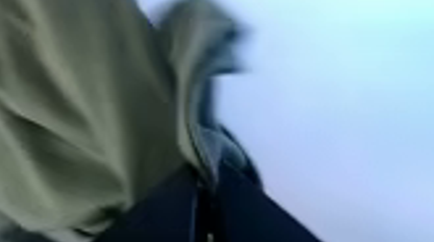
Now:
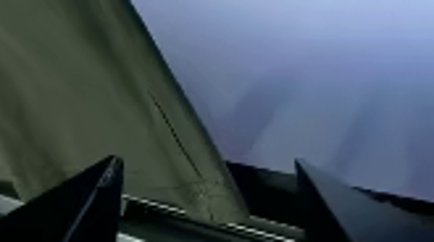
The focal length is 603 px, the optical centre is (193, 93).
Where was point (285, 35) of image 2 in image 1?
out of view
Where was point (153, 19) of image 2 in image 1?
out of view
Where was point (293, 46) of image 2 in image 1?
out of view
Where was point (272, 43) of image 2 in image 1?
out of view
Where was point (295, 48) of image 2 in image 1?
out of view
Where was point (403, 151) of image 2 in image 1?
out of view
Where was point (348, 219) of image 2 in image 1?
on the gripper
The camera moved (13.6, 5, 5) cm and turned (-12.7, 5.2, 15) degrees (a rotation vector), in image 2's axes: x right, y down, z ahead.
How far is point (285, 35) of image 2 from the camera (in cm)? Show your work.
In image 1: out of view, so can't triangulate
Depth by eye ≈ 21.3 cm
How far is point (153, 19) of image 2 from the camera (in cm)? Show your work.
In image 1: out of view, so can't triangulate
Depth by eye ≈ 24.3 cm
